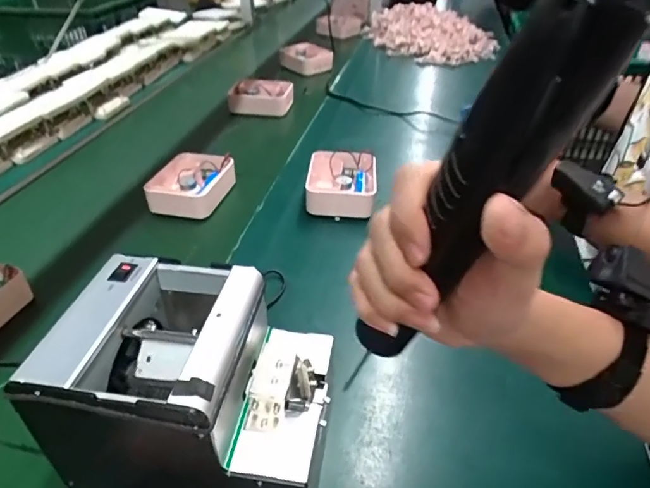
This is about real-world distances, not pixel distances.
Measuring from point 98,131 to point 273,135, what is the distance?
364 mm

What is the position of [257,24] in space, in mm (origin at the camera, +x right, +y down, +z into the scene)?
(-253, -823, 1757)

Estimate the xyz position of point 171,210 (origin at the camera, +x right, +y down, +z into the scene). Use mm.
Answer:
(-223, -48, 679)

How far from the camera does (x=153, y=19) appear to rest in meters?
1.542

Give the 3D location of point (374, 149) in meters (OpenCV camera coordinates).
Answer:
(0.093, -0.177, 0.878)

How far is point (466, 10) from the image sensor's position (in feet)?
4.975

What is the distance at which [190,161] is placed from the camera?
2.417 ft

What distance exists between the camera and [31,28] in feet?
5.293

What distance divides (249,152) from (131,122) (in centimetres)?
50.2

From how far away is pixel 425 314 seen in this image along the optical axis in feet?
0.742

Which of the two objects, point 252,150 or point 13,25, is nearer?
point 252,150

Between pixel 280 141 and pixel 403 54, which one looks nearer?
pixel 280 141

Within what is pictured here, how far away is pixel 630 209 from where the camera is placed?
1.646 ft

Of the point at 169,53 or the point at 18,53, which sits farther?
the point at 18,53

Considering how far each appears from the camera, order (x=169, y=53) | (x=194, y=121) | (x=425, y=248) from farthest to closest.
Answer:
1. (x=194, y=121)
2. (x=169, y=53)
3. (x=425, y=248)

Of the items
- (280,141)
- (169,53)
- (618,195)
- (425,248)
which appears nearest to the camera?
(425,248)

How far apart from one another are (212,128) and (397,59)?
23.59 inches

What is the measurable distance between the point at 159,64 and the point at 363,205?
0.827 m

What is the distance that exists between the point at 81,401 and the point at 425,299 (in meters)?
0.203

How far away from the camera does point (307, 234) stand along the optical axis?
0.627 metres

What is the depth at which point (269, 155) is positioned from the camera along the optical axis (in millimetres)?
1104

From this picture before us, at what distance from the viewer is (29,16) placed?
5.211 ft

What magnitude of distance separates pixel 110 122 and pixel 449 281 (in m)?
0.962
